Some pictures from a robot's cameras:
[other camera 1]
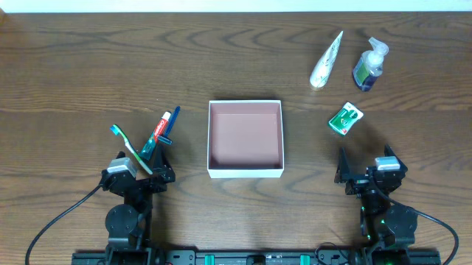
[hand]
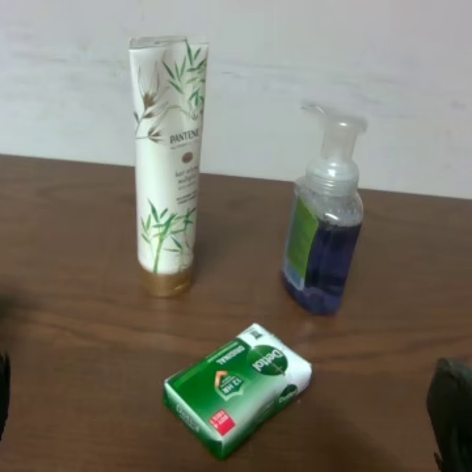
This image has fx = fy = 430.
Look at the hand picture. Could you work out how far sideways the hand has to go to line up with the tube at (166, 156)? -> Left 4.0 centimetres
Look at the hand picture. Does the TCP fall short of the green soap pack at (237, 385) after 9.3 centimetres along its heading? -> Yes
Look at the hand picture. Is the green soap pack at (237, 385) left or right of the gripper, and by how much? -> Right 1.2 centimetres
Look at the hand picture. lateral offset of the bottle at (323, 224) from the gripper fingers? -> Right 8.0 centimetres
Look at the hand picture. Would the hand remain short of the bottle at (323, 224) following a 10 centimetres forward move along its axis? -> Yes
